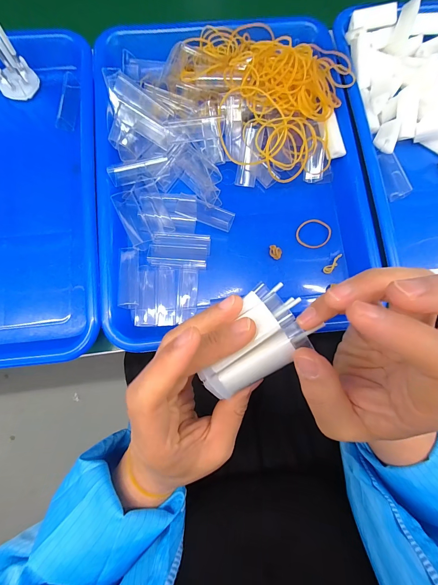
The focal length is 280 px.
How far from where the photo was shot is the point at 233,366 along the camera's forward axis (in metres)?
0.15

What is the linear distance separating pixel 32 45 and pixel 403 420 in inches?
17.28

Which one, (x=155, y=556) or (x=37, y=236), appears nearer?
(x=155, y=556)

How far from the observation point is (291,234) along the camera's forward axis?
10.93 inches

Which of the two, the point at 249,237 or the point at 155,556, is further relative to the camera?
the point at 249,237

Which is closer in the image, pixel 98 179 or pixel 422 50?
pixel 98 179

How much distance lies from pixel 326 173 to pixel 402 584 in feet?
0.98

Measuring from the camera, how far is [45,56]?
0.29 meters

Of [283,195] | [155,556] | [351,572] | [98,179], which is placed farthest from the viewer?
[283,195]

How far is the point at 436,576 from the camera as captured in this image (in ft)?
0.51

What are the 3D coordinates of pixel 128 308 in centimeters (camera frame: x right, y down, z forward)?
(-8.0, 1.4, 24.5)

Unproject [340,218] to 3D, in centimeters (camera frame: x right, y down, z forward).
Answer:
(12.2, -7.4, 27.7)

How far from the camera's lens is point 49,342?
0.25m

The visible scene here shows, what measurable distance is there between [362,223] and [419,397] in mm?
188

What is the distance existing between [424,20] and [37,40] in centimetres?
41.8

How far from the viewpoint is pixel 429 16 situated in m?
0.31

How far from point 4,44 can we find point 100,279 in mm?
243

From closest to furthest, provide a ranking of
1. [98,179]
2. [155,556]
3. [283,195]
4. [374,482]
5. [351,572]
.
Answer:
[351,572] → [155,556] → [374,482] → [98,179] → [283,195]

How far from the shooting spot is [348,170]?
10.72 inches

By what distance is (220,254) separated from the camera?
27.0 cm

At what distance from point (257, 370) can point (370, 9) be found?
0.40m

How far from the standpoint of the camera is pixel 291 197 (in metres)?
0.29

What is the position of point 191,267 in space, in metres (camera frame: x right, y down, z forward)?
(-0.026, -0.024, 0.267)
